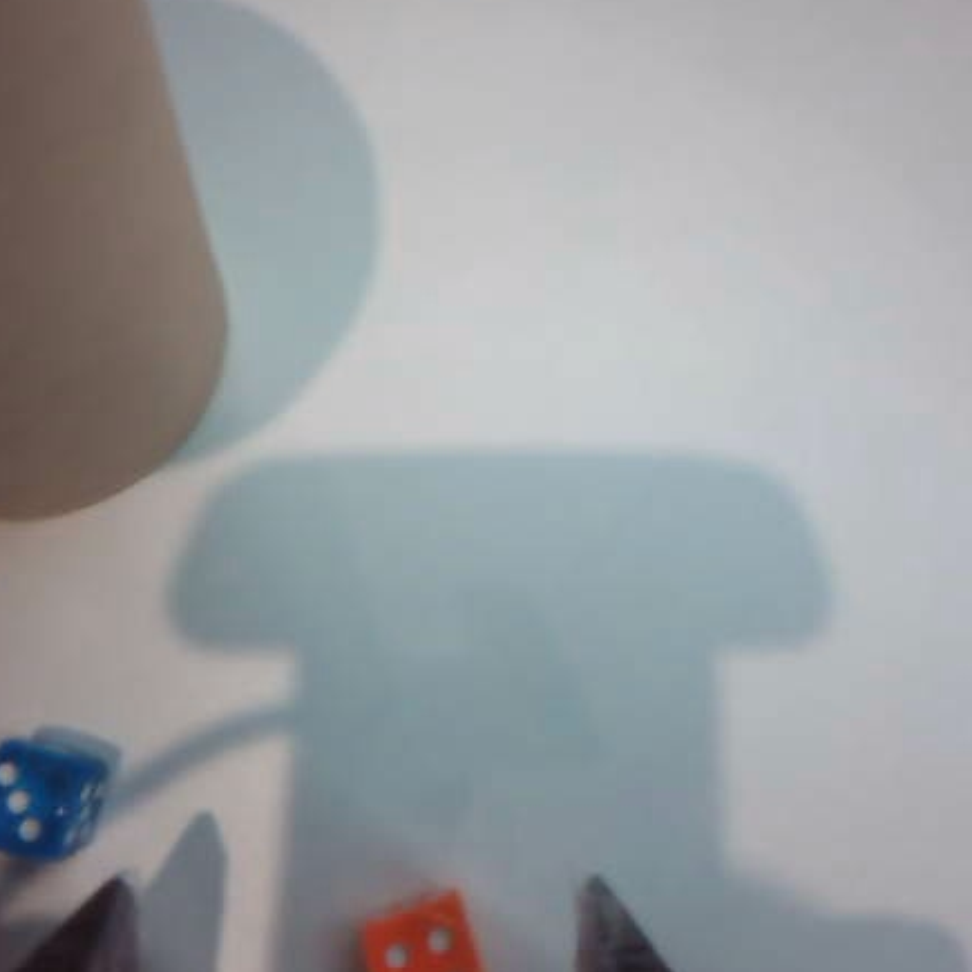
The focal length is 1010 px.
Centering the tool tip on the die calls for a sideways translation of 0.6 centimeters to the right.
To be level with the die, the gripper must still advance 0.8 centimeters.
In the gripper's camera frame, the direction toward the die is down.
